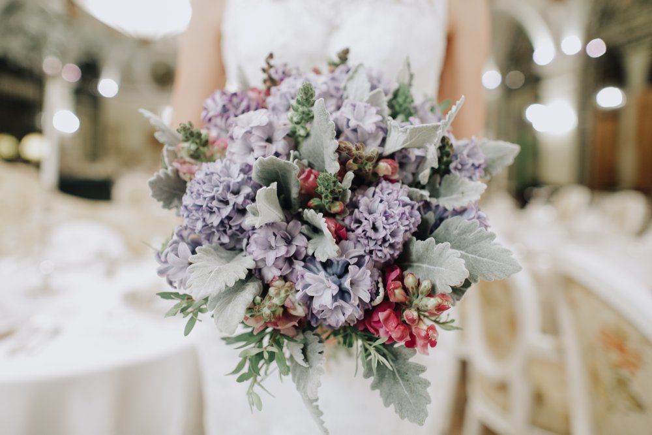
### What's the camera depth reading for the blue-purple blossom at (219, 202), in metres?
0.487 meters

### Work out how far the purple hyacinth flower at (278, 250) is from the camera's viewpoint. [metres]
0.486 meters

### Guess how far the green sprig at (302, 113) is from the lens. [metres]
0.510 meters

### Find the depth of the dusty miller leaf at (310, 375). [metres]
0.495 meters

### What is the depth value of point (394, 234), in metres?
0.481 meters

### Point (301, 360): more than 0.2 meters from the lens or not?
yep

